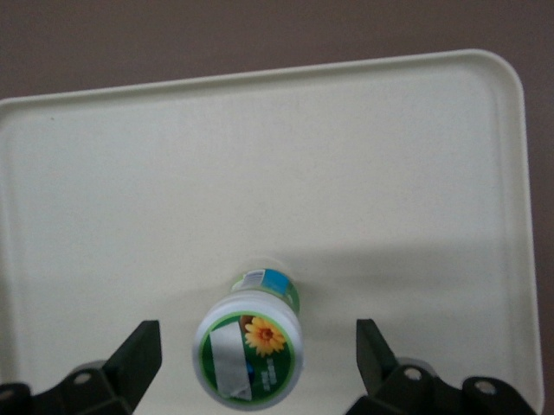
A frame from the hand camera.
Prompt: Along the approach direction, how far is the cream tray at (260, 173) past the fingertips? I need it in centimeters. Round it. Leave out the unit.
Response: 9

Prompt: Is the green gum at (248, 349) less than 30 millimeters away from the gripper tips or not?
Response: yep

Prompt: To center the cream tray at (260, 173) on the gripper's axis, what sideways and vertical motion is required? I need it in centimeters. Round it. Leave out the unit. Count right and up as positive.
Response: -1, 7

